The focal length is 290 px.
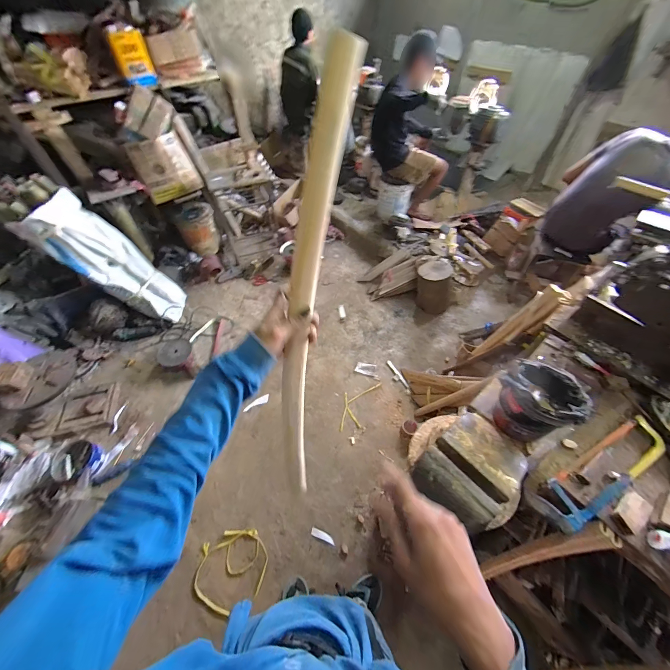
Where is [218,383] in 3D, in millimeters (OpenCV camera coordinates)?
(-146, 60, 358)

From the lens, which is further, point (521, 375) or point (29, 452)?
point (29, 452)

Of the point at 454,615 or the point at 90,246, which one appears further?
the point at 90,246

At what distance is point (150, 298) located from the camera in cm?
199.8

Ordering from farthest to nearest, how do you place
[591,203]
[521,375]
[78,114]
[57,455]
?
[78,114]
[591,203]
[57,455]
[521,375]

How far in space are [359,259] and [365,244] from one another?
0.440 ft

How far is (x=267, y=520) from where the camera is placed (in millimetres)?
1308

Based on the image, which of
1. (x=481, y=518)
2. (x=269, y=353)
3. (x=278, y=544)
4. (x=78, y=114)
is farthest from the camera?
(x=78, y=114)

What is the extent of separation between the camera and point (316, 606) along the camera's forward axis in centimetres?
48.2

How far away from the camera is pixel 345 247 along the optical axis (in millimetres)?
2560

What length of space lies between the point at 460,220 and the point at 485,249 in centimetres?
41.4

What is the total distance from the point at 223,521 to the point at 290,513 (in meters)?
0.323

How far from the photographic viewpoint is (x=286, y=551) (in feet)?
4.106

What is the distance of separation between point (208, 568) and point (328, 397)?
923 millimetres

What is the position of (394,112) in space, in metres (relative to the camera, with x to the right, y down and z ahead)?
(0.401, -1.495, 1.917)

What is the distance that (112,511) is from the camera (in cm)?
29.1

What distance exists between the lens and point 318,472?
4.742ft

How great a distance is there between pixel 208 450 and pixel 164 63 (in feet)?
8.979

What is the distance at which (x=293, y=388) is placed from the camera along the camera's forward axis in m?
0.471

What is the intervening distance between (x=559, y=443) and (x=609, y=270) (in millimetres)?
571

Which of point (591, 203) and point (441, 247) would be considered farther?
point (441, 247)

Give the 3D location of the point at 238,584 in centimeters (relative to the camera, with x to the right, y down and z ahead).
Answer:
(-40.6, 104.6, 119.6)

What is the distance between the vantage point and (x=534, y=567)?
1.000 m
